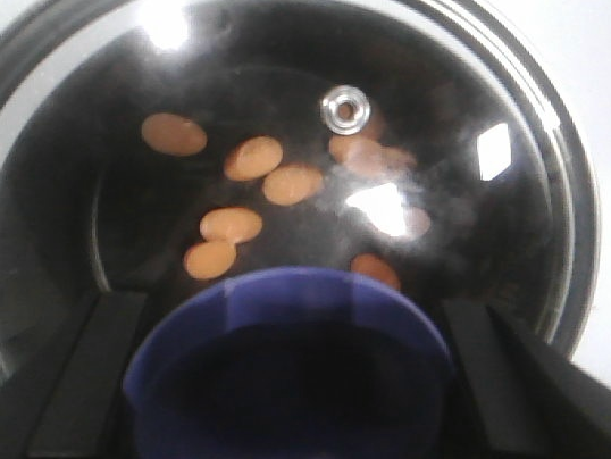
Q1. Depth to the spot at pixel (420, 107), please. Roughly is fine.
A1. The camera is 10 inches from the spot at pixel (420, 107).

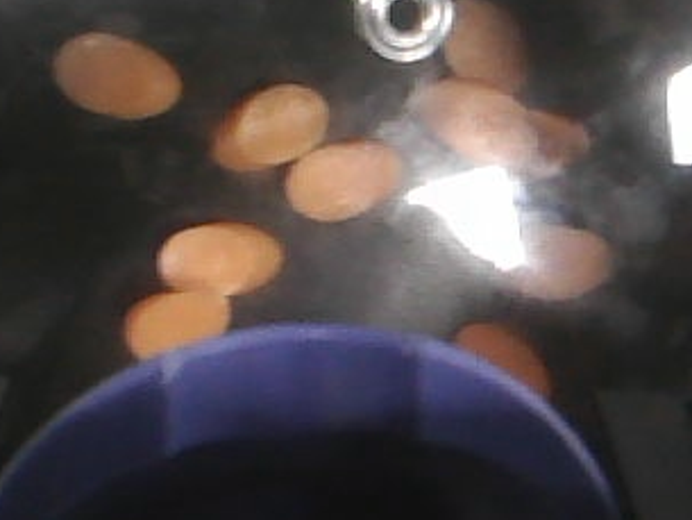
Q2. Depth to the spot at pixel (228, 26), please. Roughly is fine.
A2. The camera is 9 inches from the spot at pixel (228, 26).

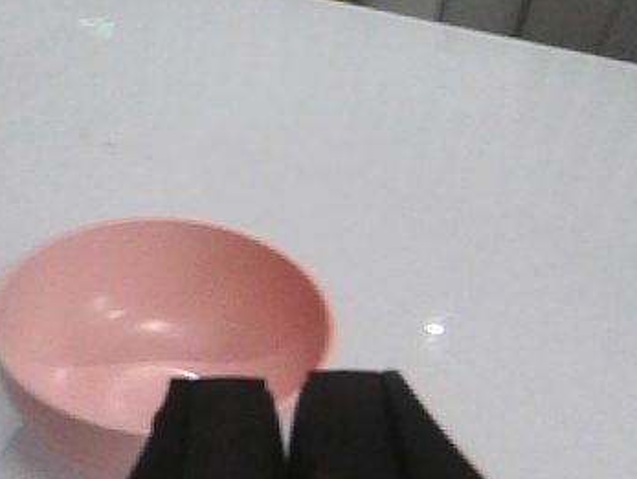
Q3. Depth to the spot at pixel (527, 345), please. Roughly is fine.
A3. The camera is 19 inches from the spot at pixel (527, 345).

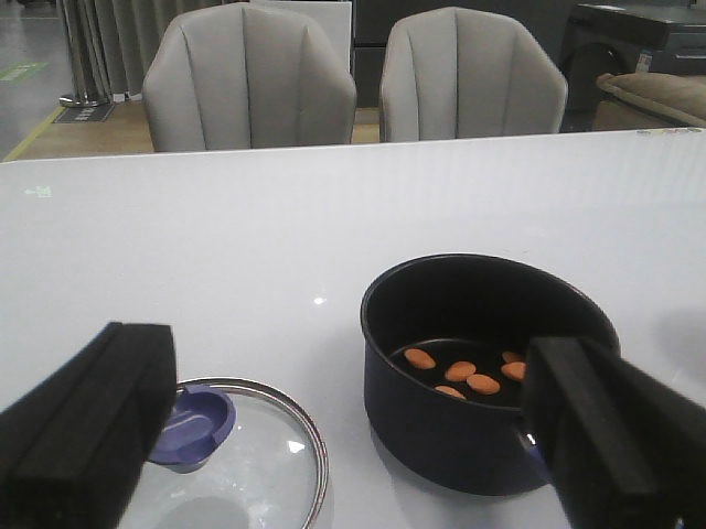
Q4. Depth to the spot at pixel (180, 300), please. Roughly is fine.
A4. The camera is 21 inches from the spot at pixel (180, 300).

